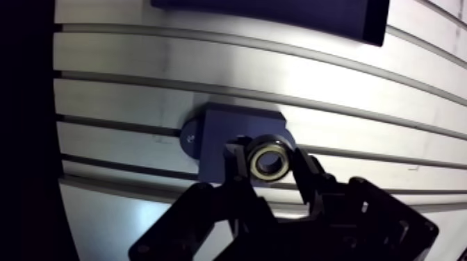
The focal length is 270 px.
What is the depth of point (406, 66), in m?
0.24
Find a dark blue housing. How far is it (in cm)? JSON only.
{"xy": [233, 128], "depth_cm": 24.4}
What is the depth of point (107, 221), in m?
0.30
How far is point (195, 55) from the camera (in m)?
0.24
